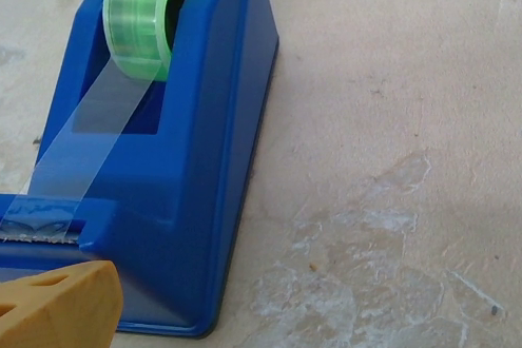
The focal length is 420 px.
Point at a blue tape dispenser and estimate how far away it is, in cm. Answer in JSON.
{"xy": [190, 146], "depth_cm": 12.9}
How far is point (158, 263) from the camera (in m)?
0.113
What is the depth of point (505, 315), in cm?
13.9
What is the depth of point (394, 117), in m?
0.194
